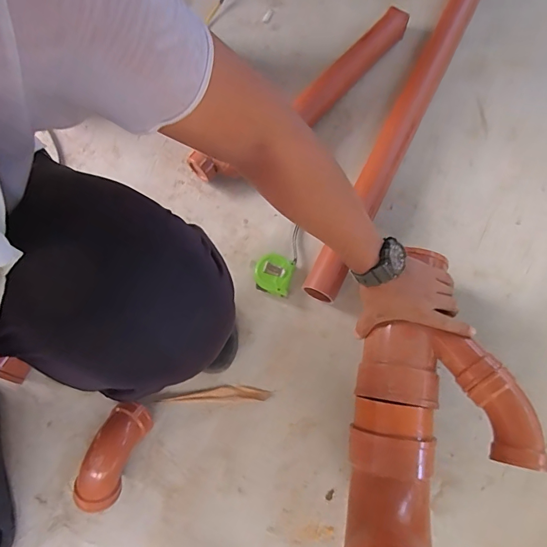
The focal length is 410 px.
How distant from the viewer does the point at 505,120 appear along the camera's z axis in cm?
74.3

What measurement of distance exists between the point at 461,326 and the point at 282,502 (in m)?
0.360

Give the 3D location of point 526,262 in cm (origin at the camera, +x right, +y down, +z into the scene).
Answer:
(42.6, -1.8, 68.4)

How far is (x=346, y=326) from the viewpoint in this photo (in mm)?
657

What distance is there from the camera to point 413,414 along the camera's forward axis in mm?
521

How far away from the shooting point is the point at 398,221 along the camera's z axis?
72.0 centimetres

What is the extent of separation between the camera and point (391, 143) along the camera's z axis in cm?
72.9

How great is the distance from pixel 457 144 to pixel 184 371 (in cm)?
66.3

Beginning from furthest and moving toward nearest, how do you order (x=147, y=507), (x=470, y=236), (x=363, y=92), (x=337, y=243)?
1. (x=363, y=92)
2. (x=470, y=236)
3. (x=147, y=507)
4. (x=337, y=243)

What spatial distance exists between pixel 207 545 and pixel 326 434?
22.6 centimetres

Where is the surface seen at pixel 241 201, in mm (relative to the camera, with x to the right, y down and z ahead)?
(-57, -129, 729)

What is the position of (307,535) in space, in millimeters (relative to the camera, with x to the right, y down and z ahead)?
(49, 376, 584)

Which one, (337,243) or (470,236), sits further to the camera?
(470,236)

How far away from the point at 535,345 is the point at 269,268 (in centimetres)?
43.9

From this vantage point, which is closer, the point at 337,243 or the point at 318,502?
the point at 337,243

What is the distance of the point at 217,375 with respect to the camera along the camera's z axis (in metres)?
0.640

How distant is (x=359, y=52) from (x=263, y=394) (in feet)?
2.242

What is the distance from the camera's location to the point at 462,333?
54.7 cm

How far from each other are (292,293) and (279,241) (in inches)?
3.86

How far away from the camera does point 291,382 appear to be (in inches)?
24.99

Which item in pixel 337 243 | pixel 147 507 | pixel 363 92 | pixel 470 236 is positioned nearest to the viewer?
pixel 337 243

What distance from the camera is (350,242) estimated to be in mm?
474
